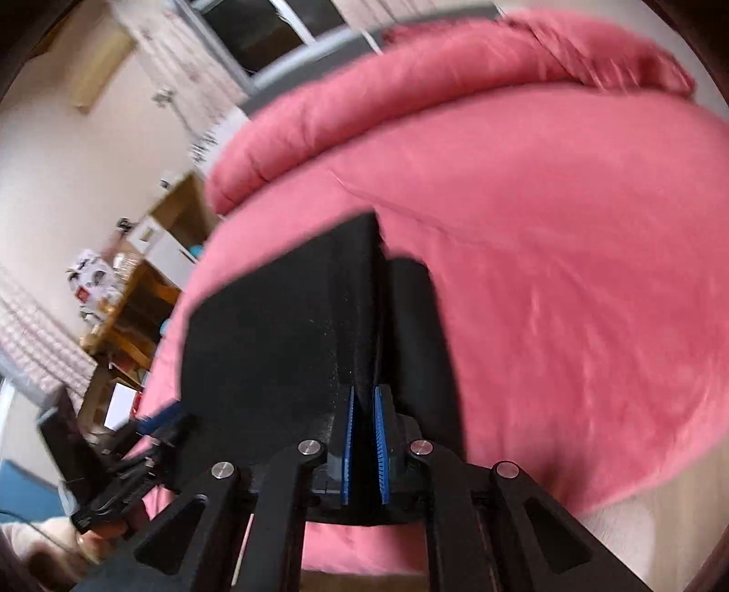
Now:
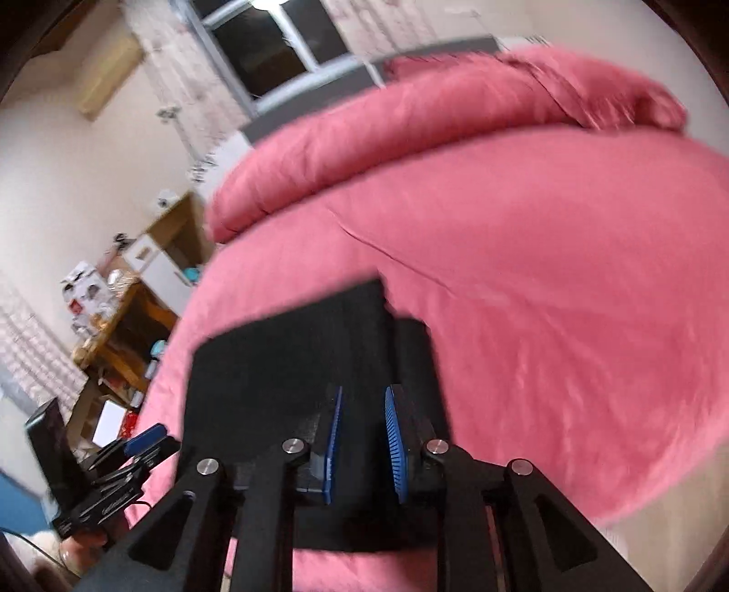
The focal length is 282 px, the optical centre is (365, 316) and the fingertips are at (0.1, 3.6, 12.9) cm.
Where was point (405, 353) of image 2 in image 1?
[402, 296]
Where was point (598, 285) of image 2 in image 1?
[612, 232]
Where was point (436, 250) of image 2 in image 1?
[438, 200]
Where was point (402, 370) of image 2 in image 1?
[399, 313]
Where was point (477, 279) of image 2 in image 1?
[482, 225]
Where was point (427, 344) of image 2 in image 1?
[427, 285]
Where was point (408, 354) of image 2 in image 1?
[407, 297]
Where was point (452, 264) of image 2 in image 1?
[455, 211]
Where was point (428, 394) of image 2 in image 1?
[429, 339]
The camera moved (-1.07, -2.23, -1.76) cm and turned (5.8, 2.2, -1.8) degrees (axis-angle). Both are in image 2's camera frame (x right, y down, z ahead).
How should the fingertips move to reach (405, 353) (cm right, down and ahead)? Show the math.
Match in image 1: (402, 296)
Lens distortion: small
Corrected for the turn = (402, 296) rotated by (-5.8, -2.2, 1.8) degrees = (391, 326)
Disparity in y = 326 − 353 = -27 px
Pixels from centre = 326 − 316 = 10 px
Depth = (focal length × move down − pixels from centre × move ahead) ÷ disparity = (282 × (-2.23) − 10 × (-1.76)) ÷ (-27) = (-628.86 − (-17.6)) ÷ (-27) = -611.26 ÷ (-27) = 22.6 cm
Right of the camera = (x − centre x) × depth ÷ focal length = (405 − 365) × 22.6 ÷ 282 = 3.2 cm
Down from the camera = (y − centre y) × depth ÷ focal length = (353 − 316) × 22.6 ÷ 282 = 3.0 cm
From the fingertips = (right, down, depth) − fingertips = (3.2, 3.0, 22.6) − (0.1, 3.6, 12.9) = (3.1, -0.6, 9.7) cm
If I closed now, would that point be between the fingertips? no
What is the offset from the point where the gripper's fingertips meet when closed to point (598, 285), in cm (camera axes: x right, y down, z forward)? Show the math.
Match in image 1: (612, 232)
Lens distortion: too large to triangulate
Depth by eye ≈ 21.1 cm
Right of the camera ≈ 23.5 cm
Down from the camera ≈ -3.2 cm
From the fingertips = (right, down, depth) − fingertips = (23.5, -3.2, 21.1) − (0.1, 3.6, 12.9) = (23.4, -6.8, 8.2) cm
If I closed now, would that point be between the fingertips? no
